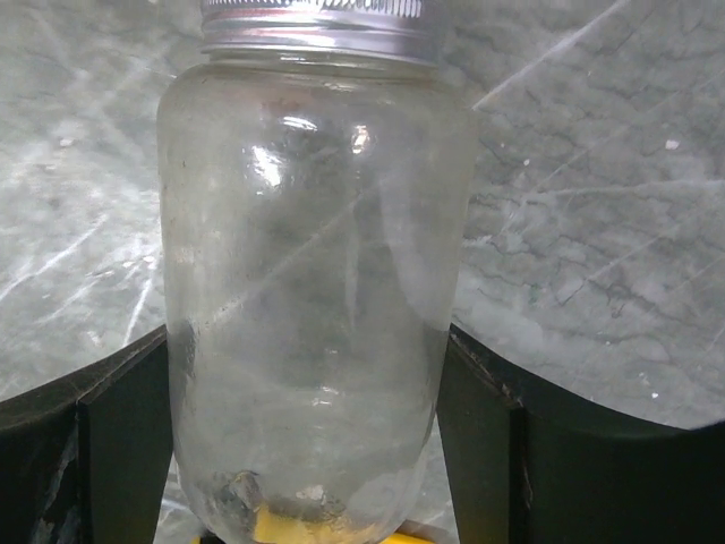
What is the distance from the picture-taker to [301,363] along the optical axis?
0.10 meters

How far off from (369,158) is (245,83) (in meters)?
0.03

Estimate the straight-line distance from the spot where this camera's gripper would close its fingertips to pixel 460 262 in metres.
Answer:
0.06

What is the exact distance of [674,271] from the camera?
183mm

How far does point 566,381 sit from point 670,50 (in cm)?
11.9

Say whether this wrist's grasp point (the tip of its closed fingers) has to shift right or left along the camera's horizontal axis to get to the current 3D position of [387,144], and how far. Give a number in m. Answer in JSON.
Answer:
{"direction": "right", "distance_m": 0.020}

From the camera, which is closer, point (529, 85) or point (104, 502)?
point (104, 502)

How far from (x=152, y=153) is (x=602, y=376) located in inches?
7.24

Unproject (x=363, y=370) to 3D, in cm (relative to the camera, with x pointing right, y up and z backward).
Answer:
(0.0, -2.0, -10.3)

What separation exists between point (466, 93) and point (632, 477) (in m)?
0.13

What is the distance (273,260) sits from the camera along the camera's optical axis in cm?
9.2

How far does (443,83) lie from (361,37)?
0.08 metres

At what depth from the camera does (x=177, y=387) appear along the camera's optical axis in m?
0.12

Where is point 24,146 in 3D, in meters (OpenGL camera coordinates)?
(-0.112, 0.041, -0.155)

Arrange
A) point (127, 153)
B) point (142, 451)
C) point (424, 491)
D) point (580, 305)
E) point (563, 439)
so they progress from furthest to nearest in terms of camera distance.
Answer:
point (424, 491) > point (580, 305) > point (127, 153) > point (142, 451) > point (563, 439)

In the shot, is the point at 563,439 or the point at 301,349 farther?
the point at 301,349

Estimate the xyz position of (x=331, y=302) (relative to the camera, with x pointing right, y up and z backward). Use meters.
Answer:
(-0.006, -0.006, -0.096)

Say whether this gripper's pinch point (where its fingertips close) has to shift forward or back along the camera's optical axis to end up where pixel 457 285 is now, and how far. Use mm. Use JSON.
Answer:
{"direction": "forward", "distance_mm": 30}

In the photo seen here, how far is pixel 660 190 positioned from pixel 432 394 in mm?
116

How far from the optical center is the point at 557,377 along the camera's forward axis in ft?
0.64

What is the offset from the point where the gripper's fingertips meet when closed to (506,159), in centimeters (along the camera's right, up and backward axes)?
(6.3, 5.6, -1.8)

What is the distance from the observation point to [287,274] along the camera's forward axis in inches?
3.65

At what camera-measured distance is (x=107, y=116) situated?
15.4cm

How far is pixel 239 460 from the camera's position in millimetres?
107

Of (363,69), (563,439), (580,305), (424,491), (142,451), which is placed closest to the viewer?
(563,439)

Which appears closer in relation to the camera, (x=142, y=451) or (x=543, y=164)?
(x=142, y=451)

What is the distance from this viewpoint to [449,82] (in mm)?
158
